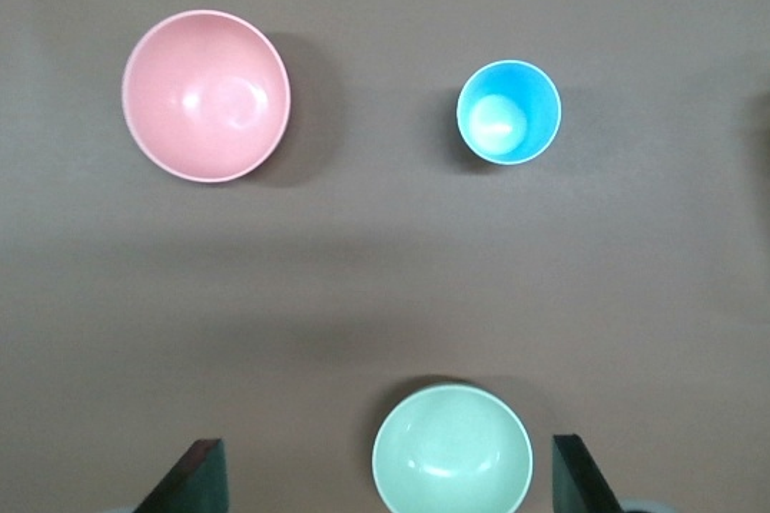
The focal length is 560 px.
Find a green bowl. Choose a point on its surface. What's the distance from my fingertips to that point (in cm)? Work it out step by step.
Where the fingertips would meet: at (390, 443), depth ≈ 16.4 cm
Green bowl: at (454, 447), depth ≈ 50.9 cm
Ahead = object depth - fingertip depth = 50.9 - 16.4 = 34.5 cm
Right of the fingertips ≈ 3.6 cm
Down from the fingertips ≈ 13.0 cm
Straight-line distance = √(ahead² + right² + down²) = √(34.5² + 3.6² + 13.0²) = 37.0 cm
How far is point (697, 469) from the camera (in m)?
0.513
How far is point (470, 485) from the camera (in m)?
0.505
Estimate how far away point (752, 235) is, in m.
0.493
